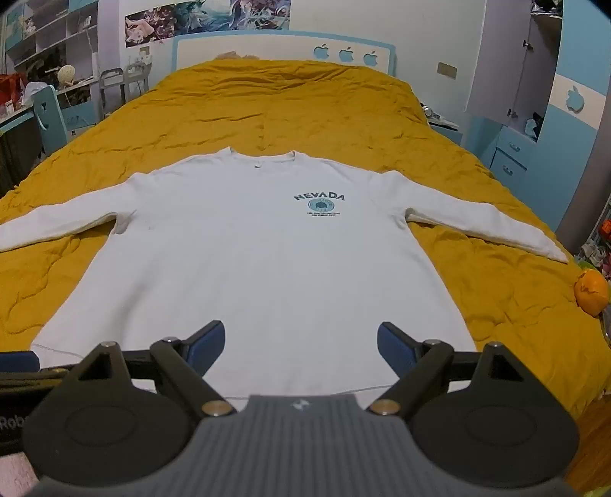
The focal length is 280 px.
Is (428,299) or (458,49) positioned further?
(458,49)

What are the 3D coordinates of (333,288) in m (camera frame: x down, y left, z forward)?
(0.043, -0.039, 0.361)

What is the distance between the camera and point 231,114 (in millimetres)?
1054

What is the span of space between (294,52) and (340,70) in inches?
15.03

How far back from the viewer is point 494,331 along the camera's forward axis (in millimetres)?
316

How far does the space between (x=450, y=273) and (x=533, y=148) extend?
1645 millimetres

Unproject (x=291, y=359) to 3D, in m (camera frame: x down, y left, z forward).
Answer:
(0.107, 0.011, 0.279)

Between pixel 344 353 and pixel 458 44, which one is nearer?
pixel 344 353

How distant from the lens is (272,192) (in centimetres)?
53.9

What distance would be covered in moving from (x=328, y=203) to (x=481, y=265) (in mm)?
297

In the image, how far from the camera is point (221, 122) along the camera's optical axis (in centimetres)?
96.4

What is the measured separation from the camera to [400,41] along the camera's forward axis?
4.996 feet

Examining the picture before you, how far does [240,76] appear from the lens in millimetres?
1373

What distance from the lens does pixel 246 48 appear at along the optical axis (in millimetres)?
1559

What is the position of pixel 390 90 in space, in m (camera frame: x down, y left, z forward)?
(-0.998, -0.529, 1.471)

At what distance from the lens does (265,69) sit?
4.606ft

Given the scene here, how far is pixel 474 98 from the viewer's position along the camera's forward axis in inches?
55.72

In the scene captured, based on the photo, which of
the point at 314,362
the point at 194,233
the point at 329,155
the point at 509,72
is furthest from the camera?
the point at 509,72

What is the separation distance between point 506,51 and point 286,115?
1608 millimetres

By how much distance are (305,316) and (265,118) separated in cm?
93.3

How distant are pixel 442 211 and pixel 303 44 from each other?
1.706m

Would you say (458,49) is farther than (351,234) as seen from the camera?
Yes

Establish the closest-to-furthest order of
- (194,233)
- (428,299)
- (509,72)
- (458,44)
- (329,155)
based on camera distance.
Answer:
(428,299), (194,233), (329,155), (509,72), (458,44)
